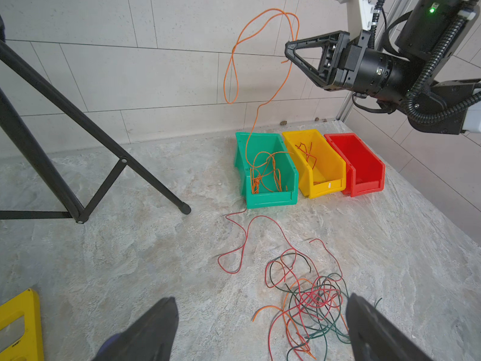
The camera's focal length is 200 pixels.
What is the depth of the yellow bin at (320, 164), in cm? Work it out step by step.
Actual size ~ 18.7 cm
Edge pixels: (307, 130), (328, 193)
Size in the image = sqrt((328 - 307)**2 + (193 - 130)**2) = 66 px
Distance from the camera = focal length * actual size / size in the image = 200 * 18.7 / 66 = 56.7 cm
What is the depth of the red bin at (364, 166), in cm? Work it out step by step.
Actual size ~ 18.4 cm
Edge pixels: (349, 133), (368, 193)
Size in the image = sqrt((368 - 349)**2 + (193 - 133)**2) = 63 px
Distance from the camera = focal length * actual size / size in the image = 200 * 18.4 / 63 = 58.4 cm
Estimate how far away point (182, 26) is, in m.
0.430
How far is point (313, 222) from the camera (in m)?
0.472
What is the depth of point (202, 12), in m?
0.433
